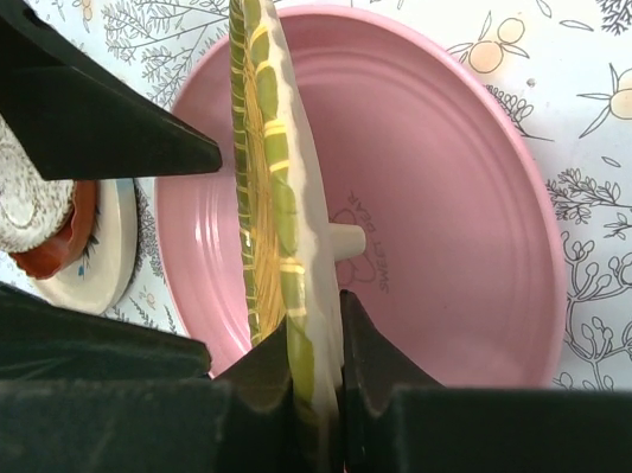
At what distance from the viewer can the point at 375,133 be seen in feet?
0.61

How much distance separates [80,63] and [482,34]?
14.2 cm

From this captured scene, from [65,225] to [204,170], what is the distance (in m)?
0.19

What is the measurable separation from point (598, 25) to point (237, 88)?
0.12m

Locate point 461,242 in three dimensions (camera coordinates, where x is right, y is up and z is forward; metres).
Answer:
(0.055, -0.002, 0.175)

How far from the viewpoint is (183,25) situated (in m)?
0.24

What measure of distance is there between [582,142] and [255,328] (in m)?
0.16

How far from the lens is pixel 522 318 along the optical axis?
16.1cm

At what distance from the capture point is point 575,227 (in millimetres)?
153

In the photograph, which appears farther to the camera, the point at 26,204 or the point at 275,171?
the point at 26,204

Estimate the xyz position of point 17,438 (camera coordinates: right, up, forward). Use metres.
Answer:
(-0.021, -0.014, 0.033)

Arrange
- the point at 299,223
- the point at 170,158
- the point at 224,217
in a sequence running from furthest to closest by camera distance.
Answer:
the point at 224,217 > the point at 170,158 > the point at 299,223

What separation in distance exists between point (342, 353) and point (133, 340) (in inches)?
2.47

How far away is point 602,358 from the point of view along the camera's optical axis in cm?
15.7

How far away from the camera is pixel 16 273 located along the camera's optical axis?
18.49 inches

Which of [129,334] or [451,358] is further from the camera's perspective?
[451,358]

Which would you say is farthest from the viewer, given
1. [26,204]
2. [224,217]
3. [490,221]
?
[26,204]

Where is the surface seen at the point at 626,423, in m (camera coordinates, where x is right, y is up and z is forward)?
(0.022, -0.013, 0.032)

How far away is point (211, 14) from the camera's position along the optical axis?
9.04 inches

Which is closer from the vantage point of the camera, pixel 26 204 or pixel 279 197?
pixel 279 197

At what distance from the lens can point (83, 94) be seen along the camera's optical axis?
171 mm

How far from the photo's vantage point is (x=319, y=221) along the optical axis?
7.4 cm

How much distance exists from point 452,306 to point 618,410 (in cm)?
15.3
